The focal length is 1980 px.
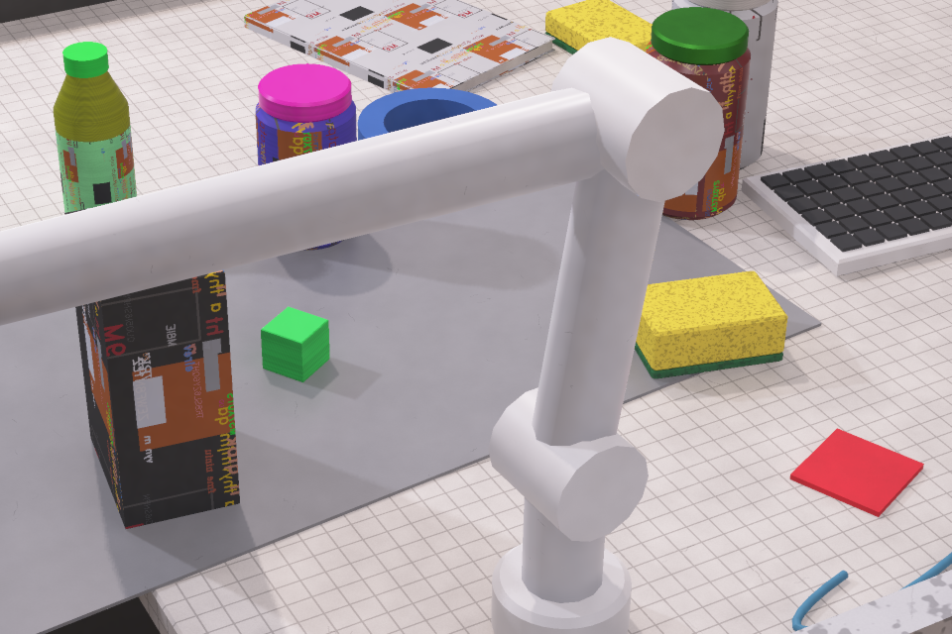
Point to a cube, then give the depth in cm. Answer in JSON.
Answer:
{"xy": [295, 344], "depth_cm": 124.6}

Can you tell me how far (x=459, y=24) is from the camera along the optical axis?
1692 millimetres

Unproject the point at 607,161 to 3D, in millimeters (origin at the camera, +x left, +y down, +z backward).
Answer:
(-60, -71, -906)

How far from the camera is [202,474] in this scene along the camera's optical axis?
3.721ft

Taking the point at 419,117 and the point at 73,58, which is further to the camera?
the point at 419,117

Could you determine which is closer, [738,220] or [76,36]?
[738,220]

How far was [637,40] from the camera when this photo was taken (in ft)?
5.376

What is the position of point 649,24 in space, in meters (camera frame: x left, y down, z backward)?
(-0.146, -0.247, -1.665)

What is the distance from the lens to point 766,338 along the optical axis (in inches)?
50.12

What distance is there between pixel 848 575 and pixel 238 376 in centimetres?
40.7

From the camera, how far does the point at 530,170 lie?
35.82 inches

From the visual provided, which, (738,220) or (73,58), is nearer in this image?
(73,58)

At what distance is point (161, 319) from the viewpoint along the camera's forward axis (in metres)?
1.069

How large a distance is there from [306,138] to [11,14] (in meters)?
0.488

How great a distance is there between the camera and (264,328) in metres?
1.255

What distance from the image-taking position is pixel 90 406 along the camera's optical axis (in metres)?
1.177

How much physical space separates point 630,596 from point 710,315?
27.0cm

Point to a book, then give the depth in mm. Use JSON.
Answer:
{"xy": [404, 40], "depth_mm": 1664}

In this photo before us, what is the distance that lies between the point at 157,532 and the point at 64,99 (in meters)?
0.359
